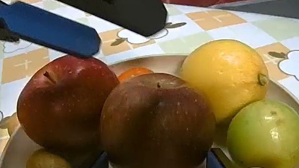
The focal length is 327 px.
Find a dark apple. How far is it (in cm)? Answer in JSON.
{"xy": [157, 130], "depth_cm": 12.5}
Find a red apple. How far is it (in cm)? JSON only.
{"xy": [63, 106], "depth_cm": 18.0}
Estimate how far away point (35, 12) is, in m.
0.156
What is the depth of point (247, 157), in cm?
16.4
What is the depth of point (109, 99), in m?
0.143
